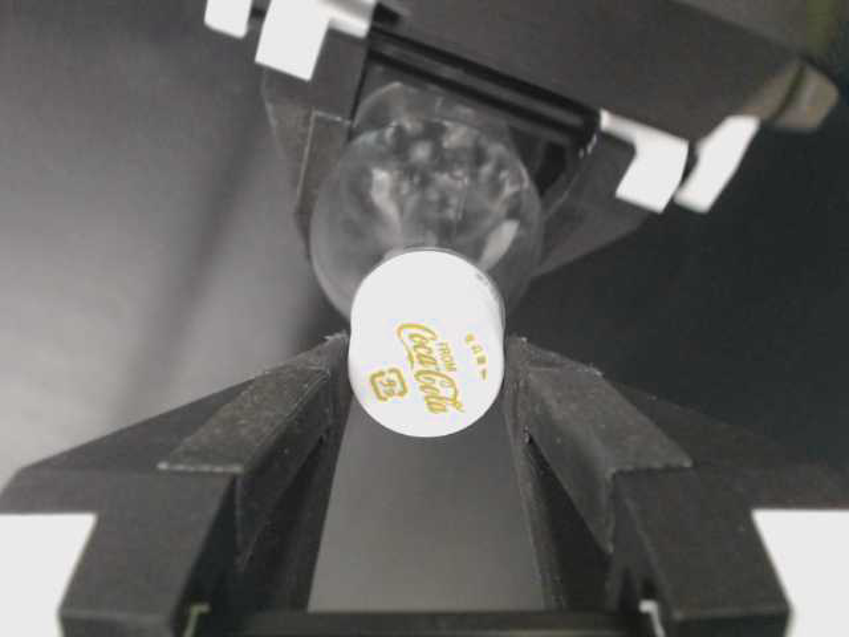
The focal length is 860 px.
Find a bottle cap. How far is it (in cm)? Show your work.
Location: (425, 343)
Opposite edges: (426, 247), (426, 437)
Span in pixels = 437 − 247 = 190 px
Actual span ≈ 3.9 cm
Depth = focal length × actual span / span in pixels = 860 × 3.9 / 190 = 17.7 cm
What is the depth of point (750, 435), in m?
0.099
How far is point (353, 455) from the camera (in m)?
0.403
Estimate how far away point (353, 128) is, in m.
0.247
